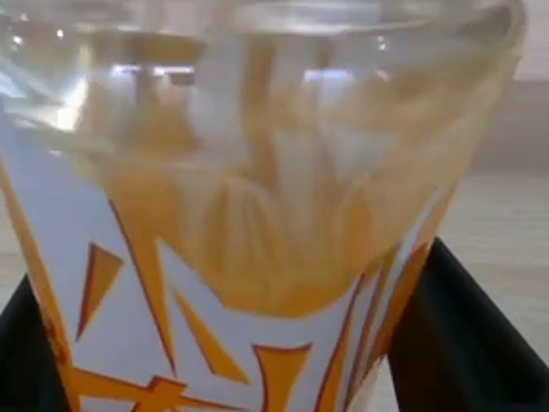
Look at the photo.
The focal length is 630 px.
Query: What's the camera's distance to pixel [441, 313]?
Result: 9.9 cm
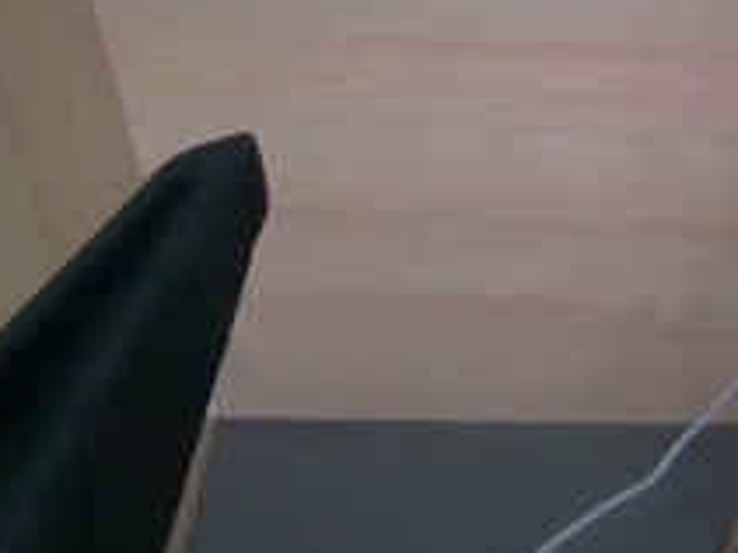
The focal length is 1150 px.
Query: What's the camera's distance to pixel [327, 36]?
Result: 90.0 cm
